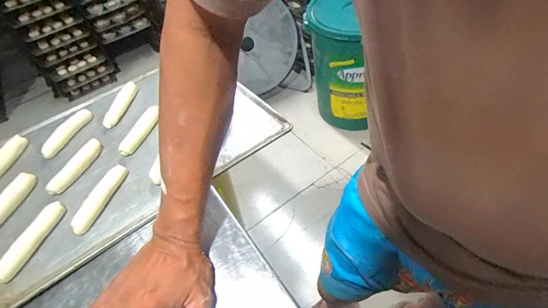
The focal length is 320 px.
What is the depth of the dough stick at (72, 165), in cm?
47.0
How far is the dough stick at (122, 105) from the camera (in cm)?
56.7
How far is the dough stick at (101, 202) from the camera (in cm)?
43.7
